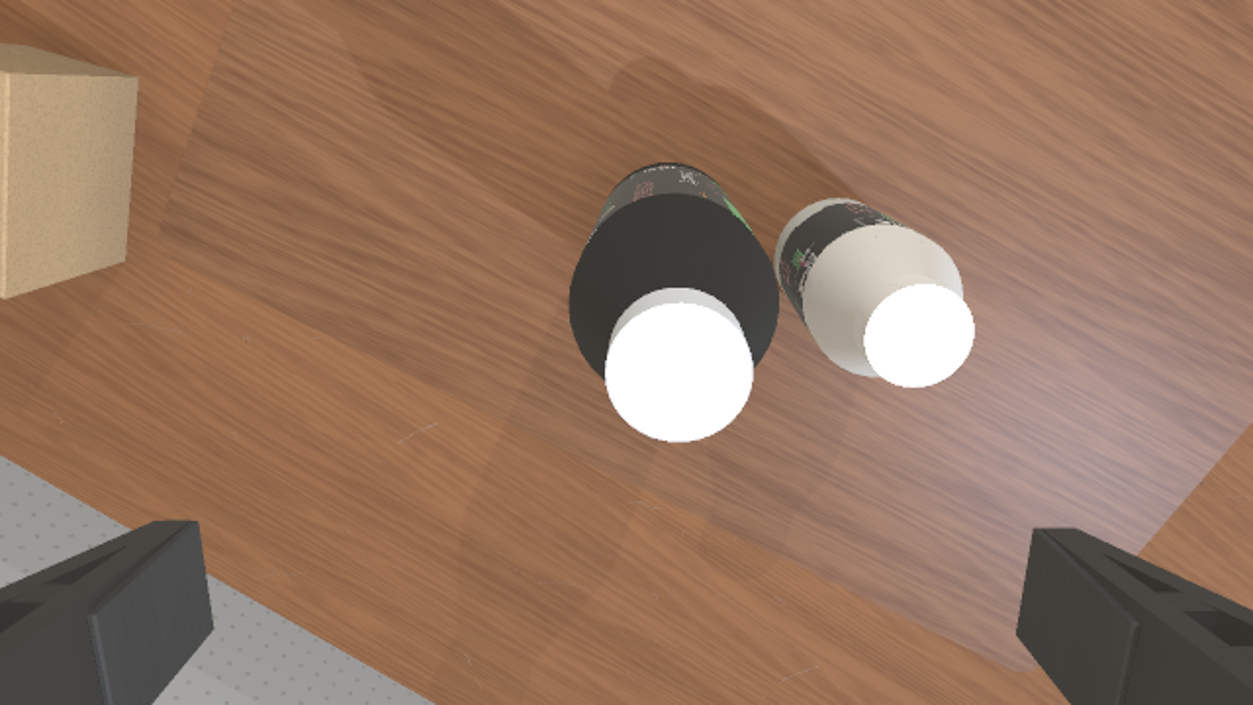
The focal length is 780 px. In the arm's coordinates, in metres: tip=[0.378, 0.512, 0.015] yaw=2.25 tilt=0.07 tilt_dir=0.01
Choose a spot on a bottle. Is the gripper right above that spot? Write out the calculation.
Bottle: at (674, 333)
Where the gripper would land: (630, 406)
Gap right in the image ≈ 0.008 m
Gap up in the image ≈ 0.017 m
Image right, in the arm's axes = (cos(yaw), sin(yaw)) = (cos(2.25), sin(2.25)) = (-0.628, 0.778)
Image up, in the arm's axes = (-sin(yaw), cos(yaw)) = (-0.778, -0.628)
Move = gap right × image right + gap up × image up = 0.008 × (-0.628, 0.778) + 0.017 × (-0.778, -0.628) = (-0.018, -0.004) m
Goal = tip + move = (0.378, 0.512) + (-0.018, -0.004) = (0.360, 0.508) m
Length of the move = √((-0.018)² + (-0.004)²) = 0.018 m
Lined up (within 0.02 m)? 0.018 < 0.02, so yes
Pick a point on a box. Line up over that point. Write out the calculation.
Box: at (61, 167)
Where the gripper would land: (630, 406)
Gap right in the image ≈ -0.209 m
Gap up in the image ≈ 0.034 m
Image right, in the arm's axes = (cos(yaw), sin(yaw)) = (cos(2.25), sin(2.25)) = (-0.628, 0.778)
Image up, in the arm's axes = (-sin(yaw), cos(yaw)) = (-0.778, -0.628)
Move = gap right × image right + gap up × image up = -0.209 × (-0.628, 0.778) + 0.034 × (-0.778, -0.628) = (0.105, -0.184) m
Goal = tip + move = (0.378, 0.512) + (0.105, -0.184) = (0.483, 0.328) m
Length of the move = √(0.105² + (-0.184)²) = 0.212 m
Lined up before the move (within 0.02 m)? 0.212 ≥ 0.02, so no
